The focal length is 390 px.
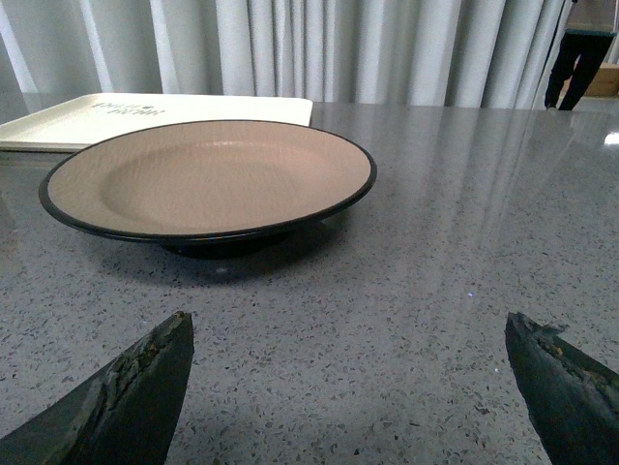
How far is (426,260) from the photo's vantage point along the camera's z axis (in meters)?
0.259

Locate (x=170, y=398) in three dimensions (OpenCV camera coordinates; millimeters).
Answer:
(-32, 37, 87)

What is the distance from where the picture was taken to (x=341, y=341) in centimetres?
19.3

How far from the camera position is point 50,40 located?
0.705 m

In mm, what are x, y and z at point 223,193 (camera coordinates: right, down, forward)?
(-67, -34, 301)

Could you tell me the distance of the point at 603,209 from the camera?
33.2cm

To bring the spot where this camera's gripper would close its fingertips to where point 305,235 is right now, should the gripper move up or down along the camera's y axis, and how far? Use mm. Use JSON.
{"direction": "up", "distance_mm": 23}

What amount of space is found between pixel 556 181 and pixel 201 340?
0.378m

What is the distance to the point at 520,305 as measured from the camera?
22.0 centimetres

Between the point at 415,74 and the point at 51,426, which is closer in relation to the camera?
the point at 51,426

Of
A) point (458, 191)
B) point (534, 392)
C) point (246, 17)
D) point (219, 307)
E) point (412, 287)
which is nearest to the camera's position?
point (534, 392)

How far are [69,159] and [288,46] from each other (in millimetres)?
481

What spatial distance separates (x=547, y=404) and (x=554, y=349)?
0.041 ft

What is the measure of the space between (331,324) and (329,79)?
576 millimetres

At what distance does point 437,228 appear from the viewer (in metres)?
0.299

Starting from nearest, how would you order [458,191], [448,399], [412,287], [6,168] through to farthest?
[448,399] < [412,287] < [458,191] < [6,168]

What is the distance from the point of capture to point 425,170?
0.408 meters

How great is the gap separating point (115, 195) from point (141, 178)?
37 millimetres

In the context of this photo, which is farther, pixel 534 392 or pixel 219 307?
pixel 219 307

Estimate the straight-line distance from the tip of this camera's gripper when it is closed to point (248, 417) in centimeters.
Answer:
8.2

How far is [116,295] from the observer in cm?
22.1

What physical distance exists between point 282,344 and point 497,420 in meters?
0.099

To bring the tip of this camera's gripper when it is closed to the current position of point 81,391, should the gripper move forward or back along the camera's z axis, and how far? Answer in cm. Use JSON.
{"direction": "back", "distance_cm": 3.2}

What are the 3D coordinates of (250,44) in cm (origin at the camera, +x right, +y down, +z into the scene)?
(-10.2, -32.9, 65.3)

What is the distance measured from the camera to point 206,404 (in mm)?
161

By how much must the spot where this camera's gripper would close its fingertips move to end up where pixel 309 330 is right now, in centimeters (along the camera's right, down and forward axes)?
(-0.8, 2.6, 9.9)

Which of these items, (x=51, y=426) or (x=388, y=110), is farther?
(x=388, y=110)
